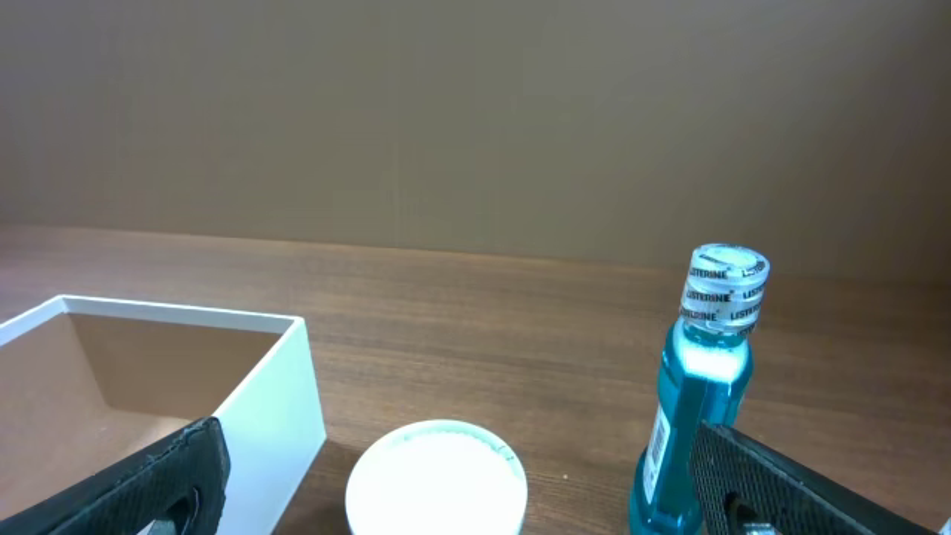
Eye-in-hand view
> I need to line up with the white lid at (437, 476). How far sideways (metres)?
left 0.016 metres
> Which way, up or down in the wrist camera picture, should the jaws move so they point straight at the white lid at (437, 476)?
down
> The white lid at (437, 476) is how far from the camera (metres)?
about 0.221 metres
